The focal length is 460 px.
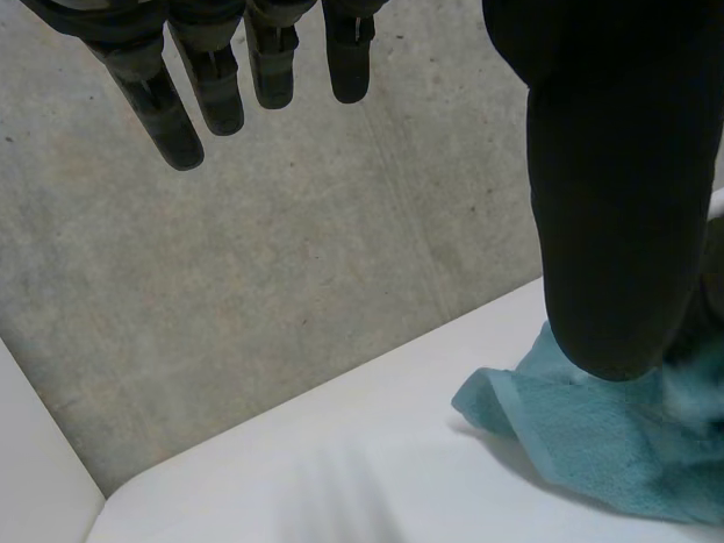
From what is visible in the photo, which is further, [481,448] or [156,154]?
[156,154]

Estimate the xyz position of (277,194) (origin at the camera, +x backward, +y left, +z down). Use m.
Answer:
(-0.642, 0.119, -0.107)

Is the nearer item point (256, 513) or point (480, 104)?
point (256, 513)

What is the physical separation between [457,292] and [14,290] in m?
0.617

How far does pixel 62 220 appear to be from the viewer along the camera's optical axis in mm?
585

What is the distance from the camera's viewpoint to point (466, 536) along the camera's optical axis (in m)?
0.379

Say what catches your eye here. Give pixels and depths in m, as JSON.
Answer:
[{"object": "towel", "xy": [574, 430], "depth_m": 0.347}]

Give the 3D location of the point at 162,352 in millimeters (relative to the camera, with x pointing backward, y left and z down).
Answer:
(-638, 280, 114)

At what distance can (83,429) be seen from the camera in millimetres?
628

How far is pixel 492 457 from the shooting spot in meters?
0.445

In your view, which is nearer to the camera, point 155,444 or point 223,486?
point 223,486

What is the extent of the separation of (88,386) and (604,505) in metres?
0.628

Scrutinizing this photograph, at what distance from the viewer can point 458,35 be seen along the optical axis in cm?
66.8

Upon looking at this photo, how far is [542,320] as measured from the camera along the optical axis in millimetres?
639

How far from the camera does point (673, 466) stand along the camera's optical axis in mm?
308

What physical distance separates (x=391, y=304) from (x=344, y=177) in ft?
0.671

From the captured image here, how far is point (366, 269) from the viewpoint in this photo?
2.265 ft

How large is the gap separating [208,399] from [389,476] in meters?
0.316
